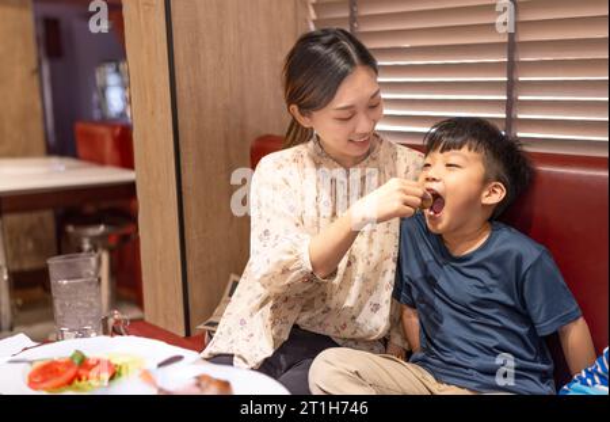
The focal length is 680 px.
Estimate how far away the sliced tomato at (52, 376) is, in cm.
113.4
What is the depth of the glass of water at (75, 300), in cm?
152.4
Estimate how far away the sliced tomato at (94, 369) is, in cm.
113.6
